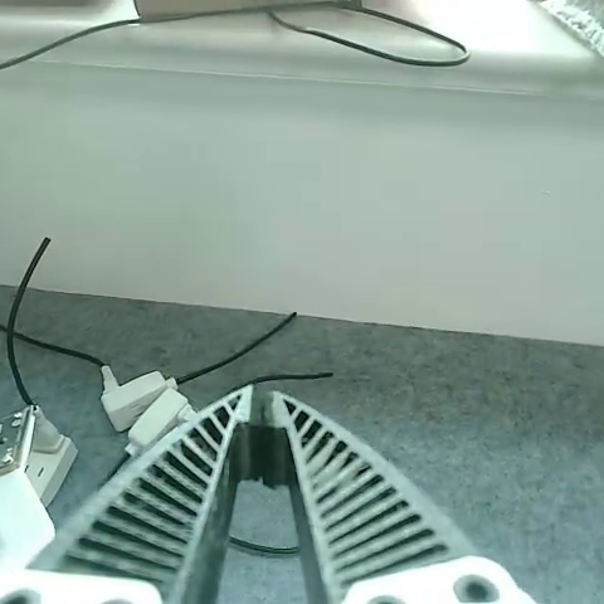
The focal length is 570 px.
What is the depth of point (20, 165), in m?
0.46
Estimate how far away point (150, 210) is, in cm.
46.9
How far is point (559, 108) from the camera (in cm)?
35.6
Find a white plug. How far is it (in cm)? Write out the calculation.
Pixel: (170, 409)
Endpoints: (129, 436), (186, 398)
Apparent span = sqrt((186 - 129)^2 + (436 - 398)^2) = 69 px
True span ≈ 4.9 cm
Depth = focal length * true span / apparent span = 570 * 4.9 / 69 = 40.5 cm
